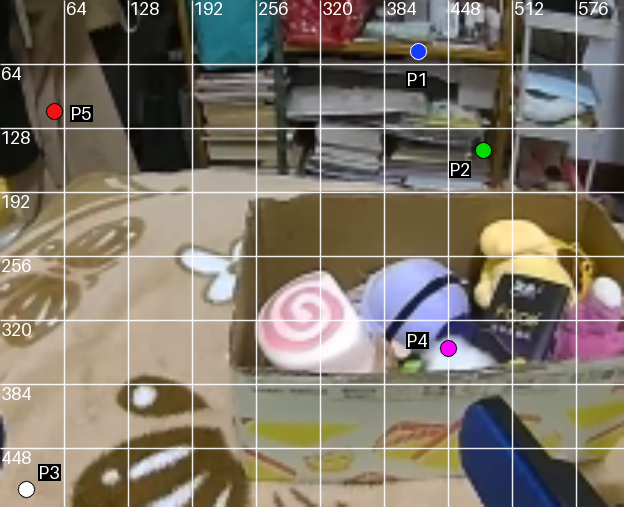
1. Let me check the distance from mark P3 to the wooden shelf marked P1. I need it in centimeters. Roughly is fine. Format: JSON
{"value_cm": 103}
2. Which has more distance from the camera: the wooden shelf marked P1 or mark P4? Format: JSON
{"value": "wooden shelf marked P1"}
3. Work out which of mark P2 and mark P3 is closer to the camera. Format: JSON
{"value": "mark P3"}
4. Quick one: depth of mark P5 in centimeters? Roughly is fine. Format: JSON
{"value_cm": 108}
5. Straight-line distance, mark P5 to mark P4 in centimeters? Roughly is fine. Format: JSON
{"value_cm": 107}
